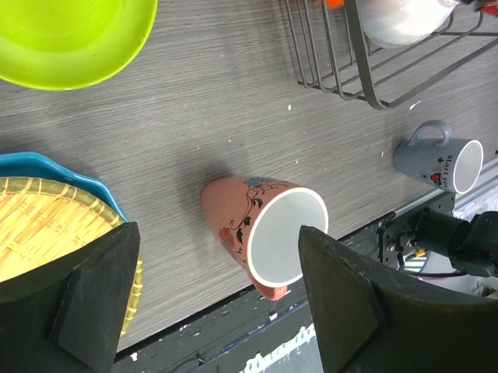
Operator: If this picture were projected onto a screen, which side would the lime-green plate @ 50,44 be on for the audience in front: right or left?
Robot: left
Operator: Would taping a card over the right half of the image leave the lime-green plate @ 50,44 mostly uncovered?
Robot: yes
